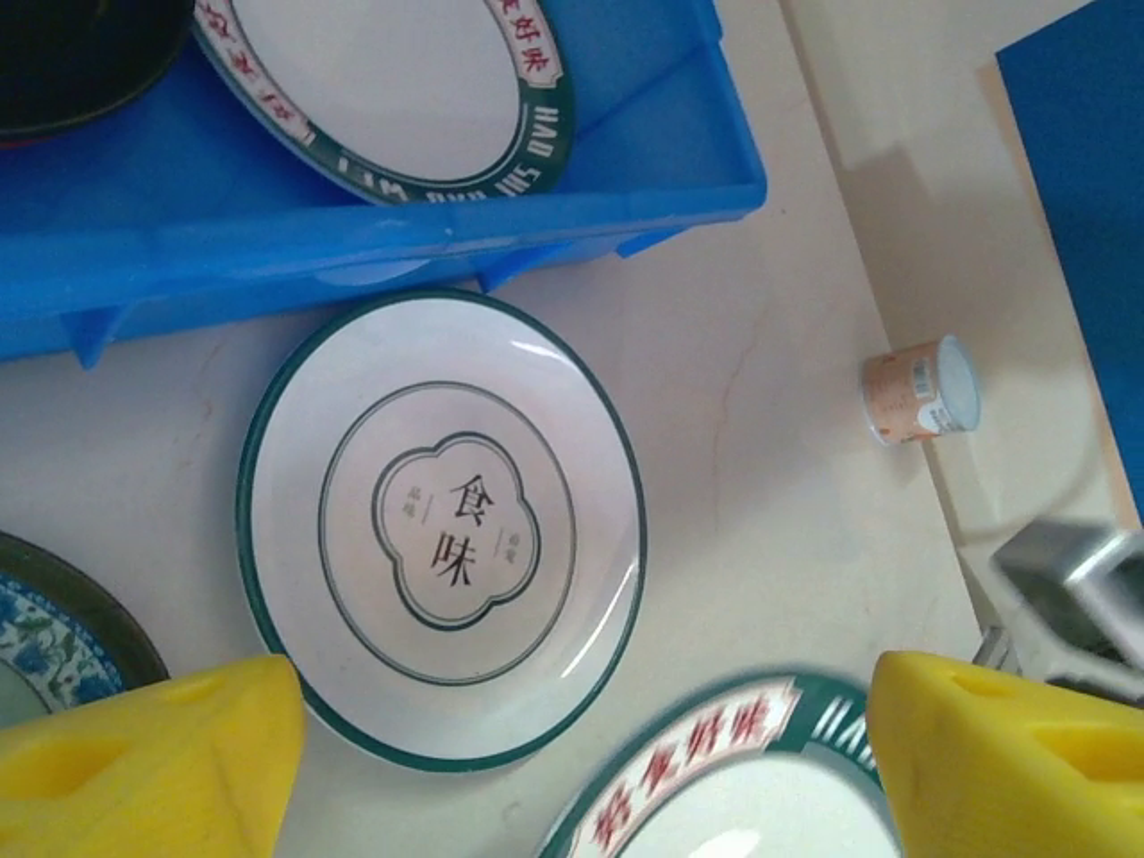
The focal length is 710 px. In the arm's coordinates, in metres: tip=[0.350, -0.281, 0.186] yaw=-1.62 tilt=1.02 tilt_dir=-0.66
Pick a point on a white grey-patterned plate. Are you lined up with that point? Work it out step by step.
White grey-patterned plate: pixel (444, 526)
Going straight down, the gripper lands at: (211, 678)
Offset right in the image ≈ 0.075 m
Offset up in the image ≈ 0.055 m
Image right, in the arm's axes = (cos(yaw), sin(yaw)) = (cos(-1.62), sin(-1.62)) = (-0.049, -0.999)
Image up, in the arm's axes = (-sin(yaw), cos(yaw)) = (0.999, -0.049)
Move = offset right · image right + offset up · image up = 0.075 · (-0.049, -0.999) + 0.055 · (0.999, -0.049) = (0.051, -0.078) m
Goal = tip + move = (0.350, -0.281) + (0.051, -0.078) = (0.401, -0.359) m
Distance to move = √(0.051² + (-0.078)²) = 0.093 m
Lined up (within 0.02 m)? 0.093 ≥ 0.02, so no
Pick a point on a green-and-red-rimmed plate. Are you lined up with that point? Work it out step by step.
Green-and-red-rimmed plate: pixel (385, 92)
Going straight down, the gripper lands at: (211, 678)
Offset right in the image ≈ 0.028 m
Offset up in the image ≈ 0.227 m
Image right, in the arm's axes = (cos(yaw), sin(yaw)) = (cos(-1.62), sin(-1.62)) = (-0.049, -0.999)
Image up, in the arm's axes = (-sin(yaw), cos(yaw)) = (0.999, -0.049)
Move = offset right · image right + offset up · image up = 0.028 · (-0.049, -0.999) + 0.227 · (0.999, -0.049) = (0.225, -0.039) m
Goal = tip + move = (0.350, -0.281) + (0.225, -0.039) = (0.575, -0.320) m
Distance to move = √(0.225² + (-0.039)²) = 0.228 m
Lined up (within 0.02 m)? 0.228 ≥ 0.02, so no
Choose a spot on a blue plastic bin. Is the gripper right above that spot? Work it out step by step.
Blue plastic bin: pixel (449, 222)
Going straight down, the gripper lands at: (211, 678)
Offset right in the image ≈ 0.013 m
Offset up in the image ≈ 0.114 m
Image right, in the arm's axes = (cos(yaw), sin(yaw)) = (cos(-1.62), sin(-1.62)) = (-0.049, -0.999)
Image up, in the arm's axes = (-sin(yaw), cos(yaw)) = (0.999, -0.049)
Move = offset right · image right + offset up · image up = 0.013 · (-0.049, -0.999) + 0.114 · (0.999, -0.049) = (0.113, -0.019) m
Goal = tip + move = (0.350, -0.281) + (0.113, -0.019) = (0.463, -0.300) m
Distance to move = √(0.113² + (-0.019)²) = 0.115 m
Lined up (within 0.02 m)? 0.115 ≥ 0.02, so no
